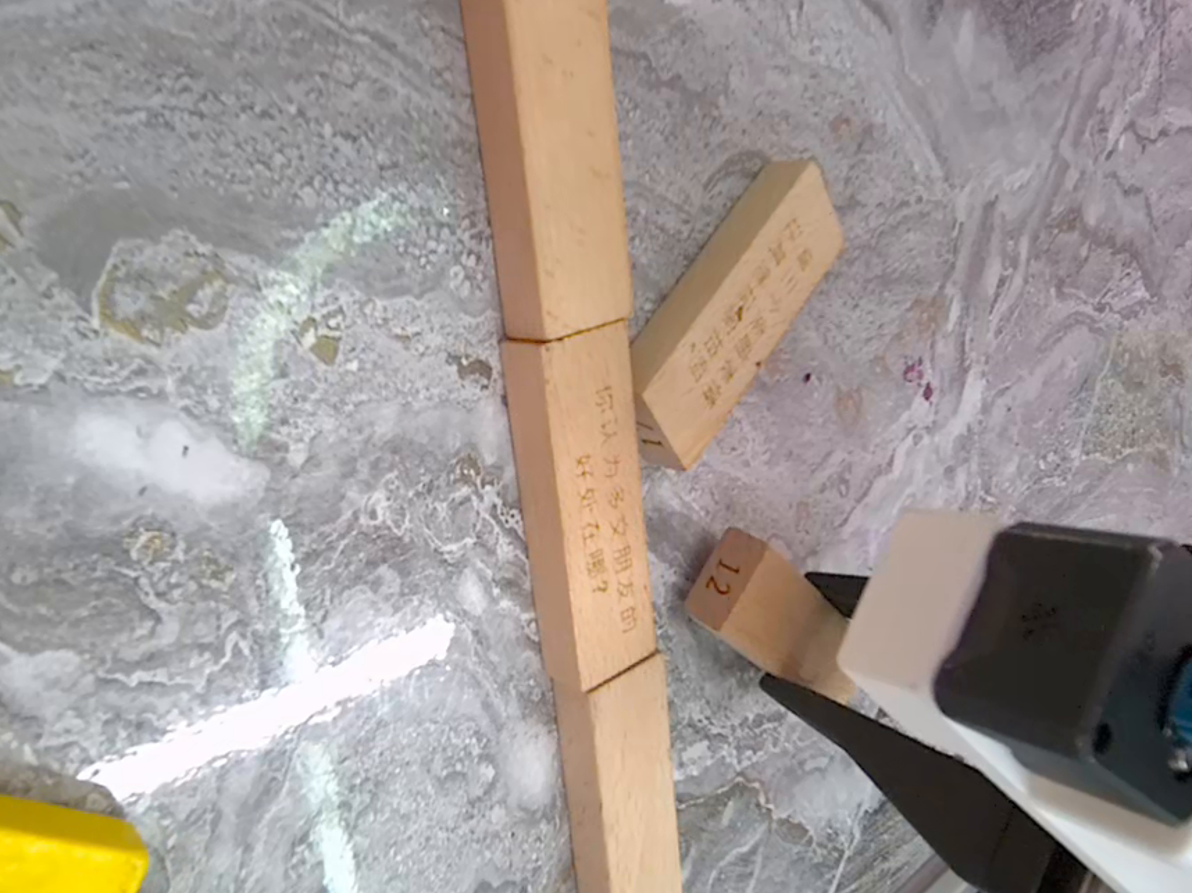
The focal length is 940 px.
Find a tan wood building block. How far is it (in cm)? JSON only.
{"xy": [706, 340], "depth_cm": 21.5}
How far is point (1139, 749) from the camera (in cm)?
13.2
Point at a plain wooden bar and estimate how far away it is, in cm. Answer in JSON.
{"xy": [613, 717], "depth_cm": 22.0}
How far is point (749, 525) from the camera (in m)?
0.262
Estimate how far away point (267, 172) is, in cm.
16.0
